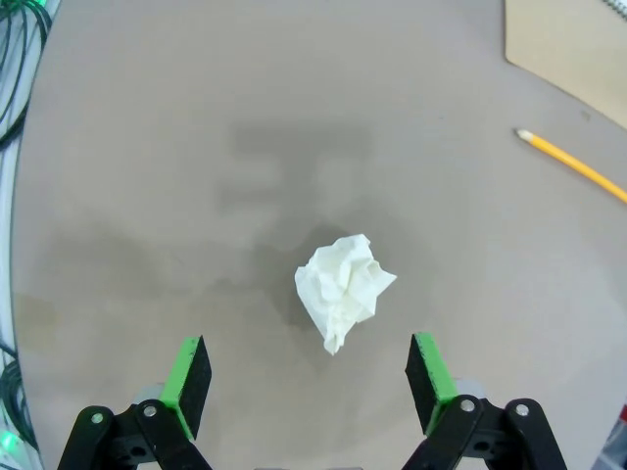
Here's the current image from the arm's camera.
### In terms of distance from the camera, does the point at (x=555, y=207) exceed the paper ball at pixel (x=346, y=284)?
Yep

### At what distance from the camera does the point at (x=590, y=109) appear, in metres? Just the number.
0.211

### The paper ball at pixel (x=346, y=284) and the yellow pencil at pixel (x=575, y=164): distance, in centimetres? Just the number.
19.7

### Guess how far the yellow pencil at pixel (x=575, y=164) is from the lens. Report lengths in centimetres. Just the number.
21.0

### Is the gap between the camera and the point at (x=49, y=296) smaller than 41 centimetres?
Yep

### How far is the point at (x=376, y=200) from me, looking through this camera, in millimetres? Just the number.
204

